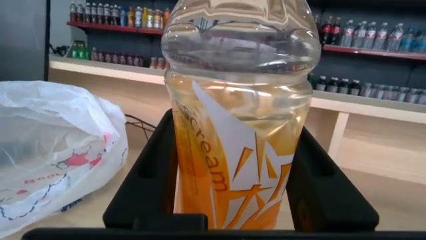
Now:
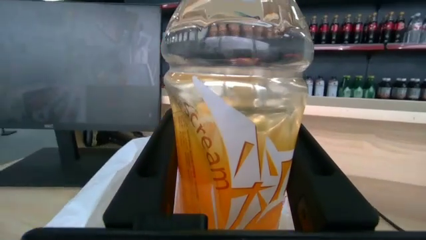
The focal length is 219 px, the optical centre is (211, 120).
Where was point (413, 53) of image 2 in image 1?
[347, 56]
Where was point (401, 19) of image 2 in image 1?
[337, 23]
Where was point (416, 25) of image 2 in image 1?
[348, 30]
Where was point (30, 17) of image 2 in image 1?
out of view
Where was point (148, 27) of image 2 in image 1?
out of view
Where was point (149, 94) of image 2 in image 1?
[34, 57]
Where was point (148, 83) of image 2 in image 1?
[33, 46]
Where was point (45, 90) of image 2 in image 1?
out of view
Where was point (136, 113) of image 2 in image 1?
[21, 71]
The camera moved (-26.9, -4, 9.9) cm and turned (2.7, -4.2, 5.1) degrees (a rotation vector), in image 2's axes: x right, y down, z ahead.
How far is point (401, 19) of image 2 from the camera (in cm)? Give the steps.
Same point in image 1: (337, 23)
Lens distortion: small
Corrected for the turn = (337, 23) rotated by (-2.7, 4.2, -5.1) degrees = (347, 19)
Disparity in x = 347 − 401 = -54 px
Pixels from centre = 347 − 211 = 136 px
Depth = (focal length × move right − pixels from centre × move ahead) ÷ disparity = (219 × (-26.9) − 136 × 9.9) ÷ (-54) = (-5891.1 − 1346.4) ÷ (-54) = -7237.5 ÷ (-54) = 134.0 cm
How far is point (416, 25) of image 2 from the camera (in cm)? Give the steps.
Same point in image 1: (348, 30)
Lens distortion: small
Corrected for the turn = (348, 30) rotated by (-2.7, 4.2, -5.1) degrees = (360, 25)
Disparity in x = 360 − 416 = -56 px
Pixels from centre = 360 − 211 = 149 px
Depth = (focal length × move right − pixels from centre × move ahead) ÷ disparity = (219 × (-26.9) − 149 × 9.9) ÷ (-56) = (-5891.1 − 1475.1) ÷ (-56) = -7366.2 ÷ (-56) = 131.5 cm
